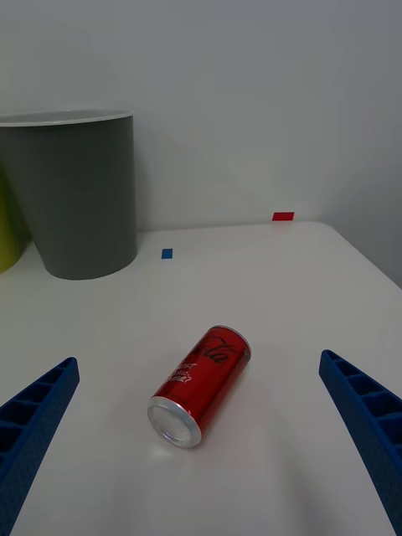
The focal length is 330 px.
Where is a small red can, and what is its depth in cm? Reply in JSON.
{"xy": [188, 403], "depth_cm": 25.7}
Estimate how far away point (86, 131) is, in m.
0.398
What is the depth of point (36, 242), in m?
0.506
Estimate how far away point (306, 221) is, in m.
0.697
